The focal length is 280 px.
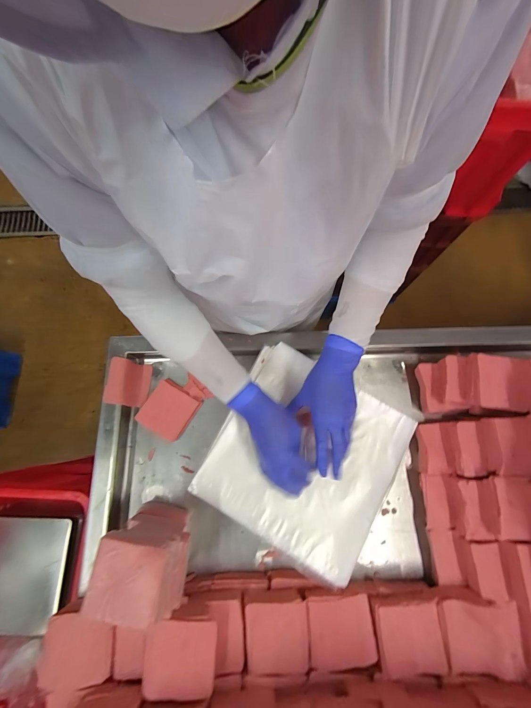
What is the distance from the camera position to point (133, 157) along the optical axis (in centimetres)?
18.3

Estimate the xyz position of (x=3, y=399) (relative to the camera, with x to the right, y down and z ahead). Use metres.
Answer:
(-1.203, 0.211, 1.284)

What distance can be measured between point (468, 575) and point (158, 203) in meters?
0.68

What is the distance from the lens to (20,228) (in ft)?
5.01

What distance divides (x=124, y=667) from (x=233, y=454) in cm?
32.9

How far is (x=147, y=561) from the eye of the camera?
1.138 ft

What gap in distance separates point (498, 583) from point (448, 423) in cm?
24.4

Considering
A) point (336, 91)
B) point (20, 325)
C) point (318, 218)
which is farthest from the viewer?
point (20, 325)

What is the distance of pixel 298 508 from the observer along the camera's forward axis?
46.0 cm

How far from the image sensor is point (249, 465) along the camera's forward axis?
0.47 meters

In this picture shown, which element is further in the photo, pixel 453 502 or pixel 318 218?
pixel 453 502

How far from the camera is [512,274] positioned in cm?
160.7

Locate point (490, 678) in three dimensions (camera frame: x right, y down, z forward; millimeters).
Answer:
(330, 477, 412)

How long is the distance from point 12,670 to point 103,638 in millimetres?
356

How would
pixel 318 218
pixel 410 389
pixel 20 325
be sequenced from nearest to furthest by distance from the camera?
pixel 318 218, pixel 410 389, pixel 20 325

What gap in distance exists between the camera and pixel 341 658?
41.3cm

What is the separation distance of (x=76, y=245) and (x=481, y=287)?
81.43 inches

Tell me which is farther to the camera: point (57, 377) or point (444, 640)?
point (57, 377)

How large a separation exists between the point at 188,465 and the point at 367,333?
403 millimetres

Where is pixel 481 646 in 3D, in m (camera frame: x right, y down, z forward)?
(0.318, 0.431, 0.412)

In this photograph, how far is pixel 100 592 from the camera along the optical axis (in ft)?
1.13

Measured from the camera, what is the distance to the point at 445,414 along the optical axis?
21.87 inches

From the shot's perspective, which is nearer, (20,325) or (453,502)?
(453,502)
